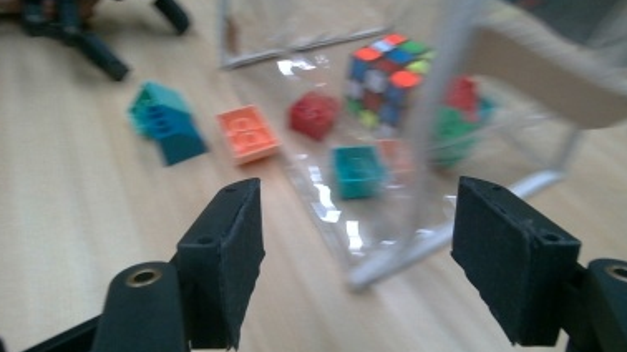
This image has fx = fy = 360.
How far does the camera sit from the blue block near column 359, row 168? Answer in millimetres. No need to be exact.
around 251 mm
Can I get the width of the blue block near column 359, row 168? Answer in millimetres. No need to be exact.
around 33 mm
